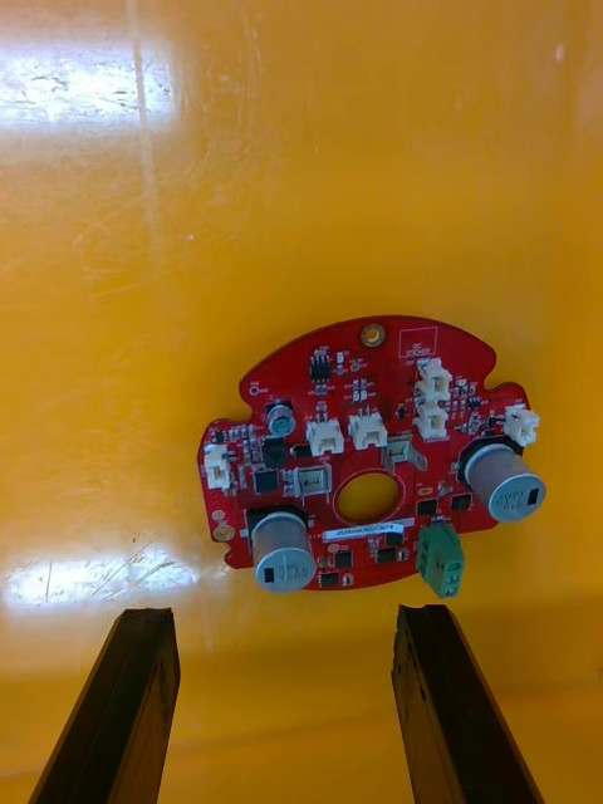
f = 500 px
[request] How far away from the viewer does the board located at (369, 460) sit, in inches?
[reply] 5.3 inches.
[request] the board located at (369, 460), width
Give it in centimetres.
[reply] 8.6 centimetres.
